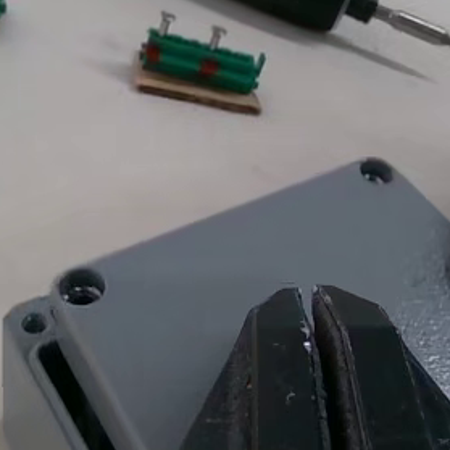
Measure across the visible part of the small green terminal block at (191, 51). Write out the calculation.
True size ≈ 4.6 cm
Edges: (146, 39), (260, 70)
Size in the image = √((260 − 146)² + (70 − 39)²) = 118 px
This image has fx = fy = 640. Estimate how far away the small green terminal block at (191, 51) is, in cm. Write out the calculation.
Distance = focal length × true size / size in the image = 640 × 4.6 / 118 = 24.9 cm
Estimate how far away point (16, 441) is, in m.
0.130
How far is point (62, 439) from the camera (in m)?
0.107
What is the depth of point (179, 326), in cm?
10.6
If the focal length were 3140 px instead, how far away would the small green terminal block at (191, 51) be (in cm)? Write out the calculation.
Distance = focal length × true size / size in the image = 3140 × 4.6 / 118 = 122.4 cm
